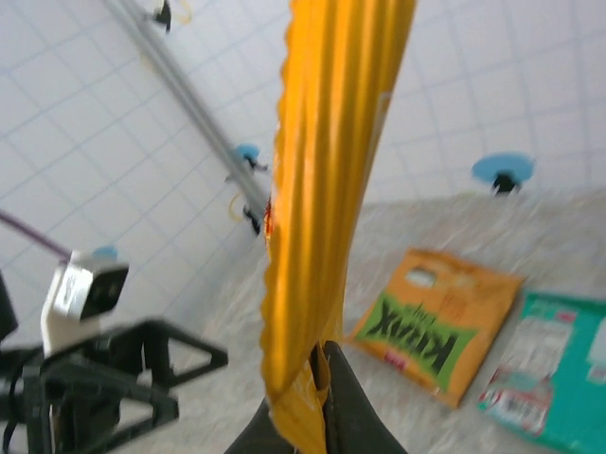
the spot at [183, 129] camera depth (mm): 822
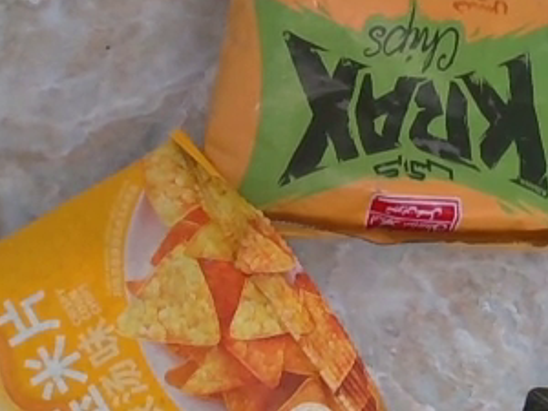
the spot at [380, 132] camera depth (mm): 254
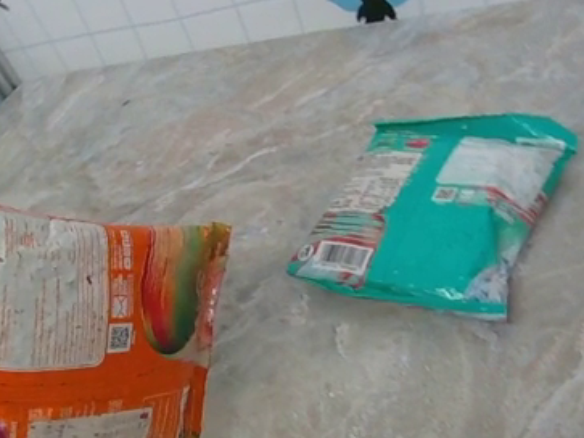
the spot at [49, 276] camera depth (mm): 227
